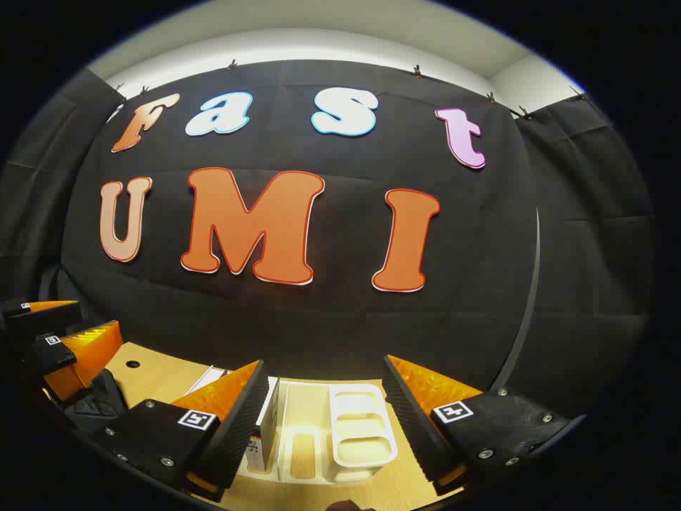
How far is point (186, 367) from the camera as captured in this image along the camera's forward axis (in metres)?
0.531

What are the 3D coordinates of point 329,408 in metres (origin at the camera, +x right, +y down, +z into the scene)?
(-0.010, 0.300, 0.313)

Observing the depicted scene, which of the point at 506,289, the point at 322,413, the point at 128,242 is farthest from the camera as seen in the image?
the point at 506,289

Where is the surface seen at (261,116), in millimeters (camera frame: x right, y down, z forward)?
(-207, -448, 500)

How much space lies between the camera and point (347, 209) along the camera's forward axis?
0.540 meters

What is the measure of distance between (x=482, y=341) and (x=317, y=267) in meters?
0.673

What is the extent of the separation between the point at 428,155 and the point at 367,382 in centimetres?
80.6

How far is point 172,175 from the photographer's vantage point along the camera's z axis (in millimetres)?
462

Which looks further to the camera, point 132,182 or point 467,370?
point 467,370

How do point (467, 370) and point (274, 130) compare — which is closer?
point (274, 130)

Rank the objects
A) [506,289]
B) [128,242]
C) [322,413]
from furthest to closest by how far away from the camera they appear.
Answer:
[506,289] > [128,242] > [322,413]

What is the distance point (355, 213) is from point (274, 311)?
1.141ft

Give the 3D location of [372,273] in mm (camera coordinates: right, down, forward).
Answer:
(81, 52, 574)

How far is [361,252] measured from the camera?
1.839ft

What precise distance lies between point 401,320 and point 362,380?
0.875 feet

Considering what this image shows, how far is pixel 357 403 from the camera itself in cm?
32.7

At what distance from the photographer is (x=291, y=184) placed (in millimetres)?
510

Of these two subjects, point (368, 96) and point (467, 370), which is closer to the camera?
point (368, 96)

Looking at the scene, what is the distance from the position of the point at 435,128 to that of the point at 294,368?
95.1 centimetres

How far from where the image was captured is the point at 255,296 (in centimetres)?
54.3

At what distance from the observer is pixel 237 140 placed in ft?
1.611

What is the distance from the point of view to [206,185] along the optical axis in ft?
1.563

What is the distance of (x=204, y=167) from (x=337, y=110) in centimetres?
40.9
